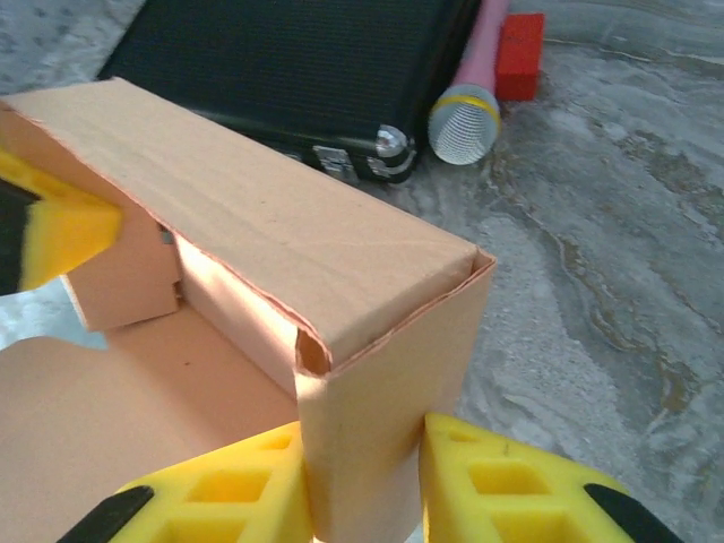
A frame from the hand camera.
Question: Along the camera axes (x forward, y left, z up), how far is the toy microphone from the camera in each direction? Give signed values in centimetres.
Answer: 30.1, -6.9, 9.9

